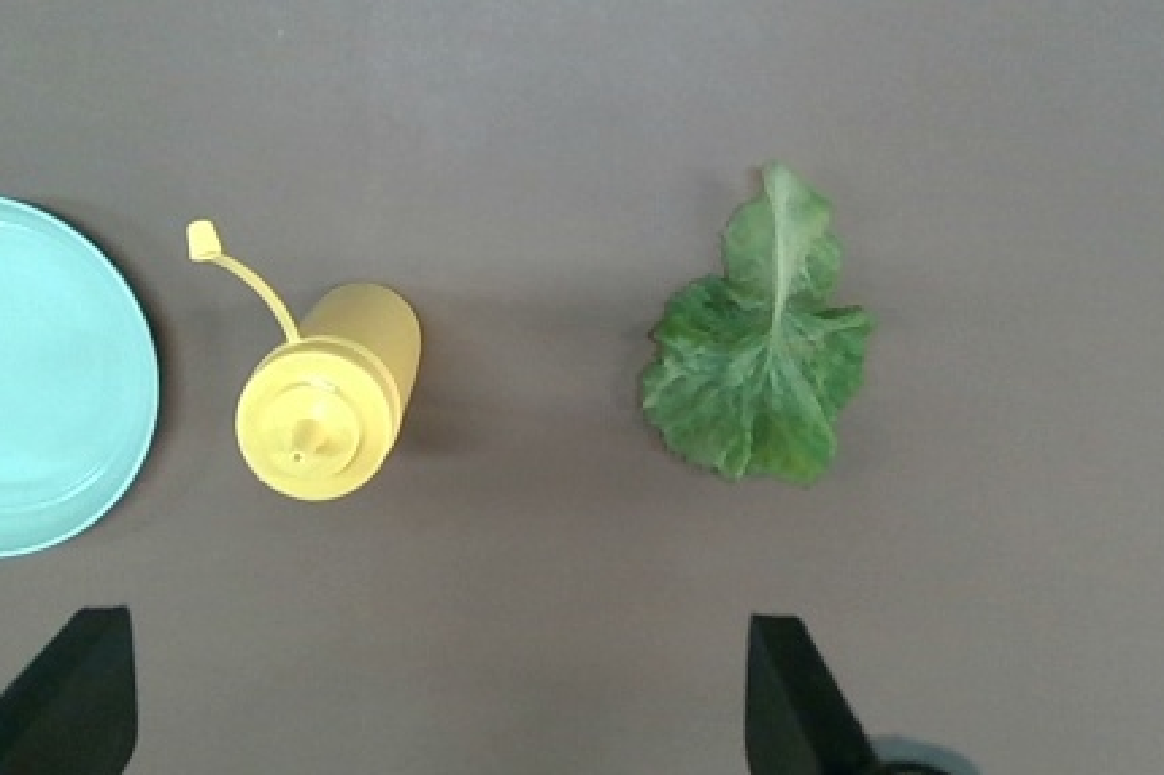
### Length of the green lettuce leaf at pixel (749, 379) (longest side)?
15.8 centimeters

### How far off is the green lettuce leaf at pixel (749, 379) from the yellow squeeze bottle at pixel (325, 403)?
25.2 centimeters

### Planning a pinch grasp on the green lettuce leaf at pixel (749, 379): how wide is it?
10.5 centimeters

